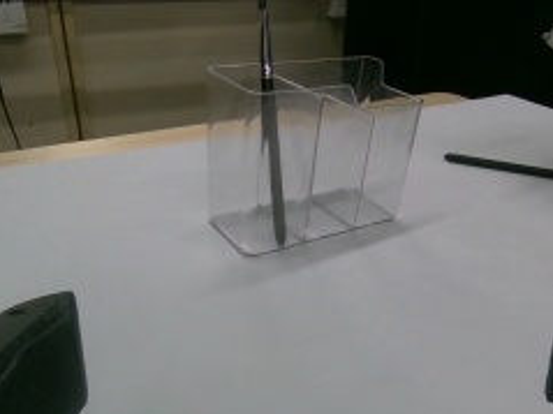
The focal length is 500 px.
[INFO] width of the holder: 13.1 cm
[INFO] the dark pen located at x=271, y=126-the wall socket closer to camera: the dark pen
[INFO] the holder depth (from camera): 28.9 cm
